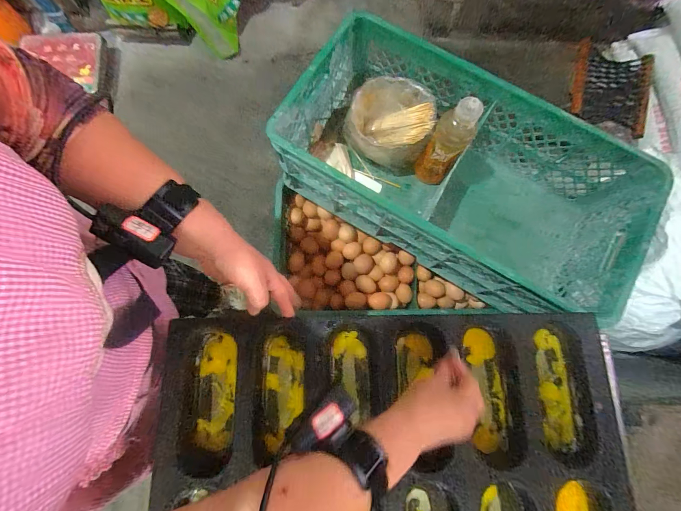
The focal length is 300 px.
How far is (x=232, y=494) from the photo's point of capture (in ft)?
0.83

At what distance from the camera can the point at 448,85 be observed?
61.8 centimetres

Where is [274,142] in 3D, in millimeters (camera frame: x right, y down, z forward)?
(-116, -198, 535)

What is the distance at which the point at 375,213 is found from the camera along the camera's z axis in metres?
0.60

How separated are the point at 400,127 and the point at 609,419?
1.946ft

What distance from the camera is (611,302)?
484 mm

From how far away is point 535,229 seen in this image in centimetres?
68.8

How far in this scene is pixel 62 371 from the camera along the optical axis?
0.637 feet

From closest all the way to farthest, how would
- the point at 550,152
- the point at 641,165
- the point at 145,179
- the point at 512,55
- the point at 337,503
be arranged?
the point at 337,503, the point at 145,179, the point at 641,165, the point at 550,152, the point at 512,55

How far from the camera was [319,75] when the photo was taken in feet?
1.93

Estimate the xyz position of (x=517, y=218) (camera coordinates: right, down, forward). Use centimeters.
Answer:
(40.4, -8.4, 69.4)

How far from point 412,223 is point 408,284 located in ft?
0.86

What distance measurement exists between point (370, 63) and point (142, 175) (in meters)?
0.55

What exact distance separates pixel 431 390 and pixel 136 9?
1.69 meters

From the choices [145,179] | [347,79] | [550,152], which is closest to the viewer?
[145,179]

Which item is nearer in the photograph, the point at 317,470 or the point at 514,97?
the point at 317,470

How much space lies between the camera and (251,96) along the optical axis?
1395mm

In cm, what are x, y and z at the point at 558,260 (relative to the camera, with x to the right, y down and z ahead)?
(47.6, 1.1, 66.5)

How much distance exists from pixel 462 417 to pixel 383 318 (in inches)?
6.00

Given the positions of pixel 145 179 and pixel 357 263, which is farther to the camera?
pixel 357 263

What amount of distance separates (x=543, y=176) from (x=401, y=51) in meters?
0.41

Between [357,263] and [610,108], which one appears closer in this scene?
[357,263]

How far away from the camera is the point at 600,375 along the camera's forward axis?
1.373 feet
